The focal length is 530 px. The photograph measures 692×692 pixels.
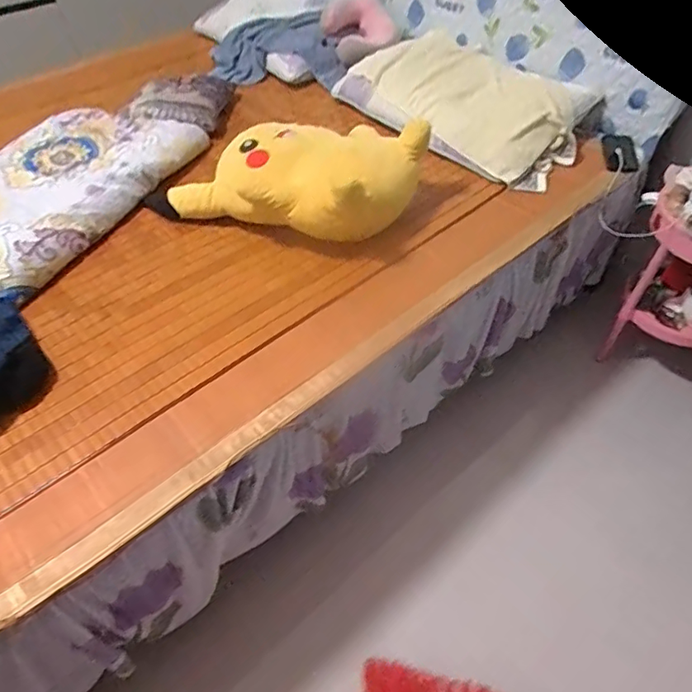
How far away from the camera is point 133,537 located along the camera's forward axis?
0.78 meters

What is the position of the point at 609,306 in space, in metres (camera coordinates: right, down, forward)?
(0.811, -0.121, 1.630)

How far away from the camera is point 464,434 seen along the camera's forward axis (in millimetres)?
1802

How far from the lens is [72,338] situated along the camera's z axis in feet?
3.44

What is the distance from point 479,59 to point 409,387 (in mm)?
998

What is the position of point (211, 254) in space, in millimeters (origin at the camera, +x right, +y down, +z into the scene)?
(-309, -210, 1221)

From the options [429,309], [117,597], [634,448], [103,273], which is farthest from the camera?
[634,448]

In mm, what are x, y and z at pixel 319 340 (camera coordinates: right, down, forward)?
(-50, -10, 1022)

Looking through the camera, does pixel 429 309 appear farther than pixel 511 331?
No

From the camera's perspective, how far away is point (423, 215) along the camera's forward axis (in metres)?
1.25

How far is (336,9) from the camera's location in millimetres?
1771

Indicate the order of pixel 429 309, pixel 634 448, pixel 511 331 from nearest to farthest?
pixel 429 309 → pixel 511 331 → pixel 634 448

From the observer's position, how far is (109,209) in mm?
1248

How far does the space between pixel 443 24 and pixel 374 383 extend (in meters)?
1.32

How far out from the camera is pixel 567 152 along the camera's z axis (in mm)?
1360

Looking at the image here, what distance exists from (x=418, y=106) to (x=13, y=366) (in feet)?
3.90

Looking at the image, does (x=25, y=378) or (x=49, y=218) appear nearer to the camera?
(x=25, y=378)

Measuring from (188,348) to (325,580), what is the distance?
3.396 ft

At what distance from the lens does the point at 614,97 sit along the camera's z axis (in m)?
1.41

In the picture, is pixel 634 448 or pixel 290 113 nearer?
pixel 634 448

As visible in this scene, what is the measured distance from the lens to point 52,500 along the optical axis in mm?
825

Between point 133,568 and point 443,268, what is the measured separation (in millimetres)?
802

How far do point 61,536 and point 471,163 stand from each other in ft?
3.98
